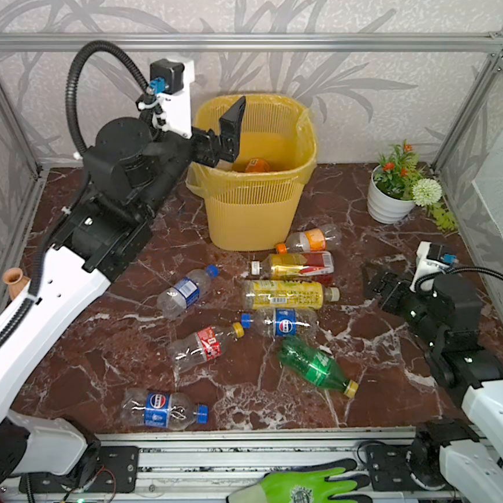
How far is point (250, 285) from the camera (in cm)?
92.0
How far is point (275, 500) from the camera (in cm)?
70.7
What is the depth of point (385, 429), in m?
0.811
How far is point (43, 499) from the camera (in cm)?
72.4
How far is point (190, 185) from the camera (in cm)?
91.6
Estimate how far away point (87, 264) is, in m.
0.443
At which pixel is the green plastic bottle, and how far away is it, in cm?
(318, 366), 81.1 cm
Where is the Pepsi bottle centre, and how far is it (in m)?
(275, 322), 0.873 m
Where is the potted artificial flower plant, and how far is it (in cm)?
(401, 182), 100.0 cm
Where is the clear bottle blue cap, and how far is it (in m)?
(184, 293), 0.916 m
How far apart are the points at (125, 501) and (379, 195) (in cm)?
81.3
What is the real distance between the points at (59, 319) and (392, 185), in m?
0.861
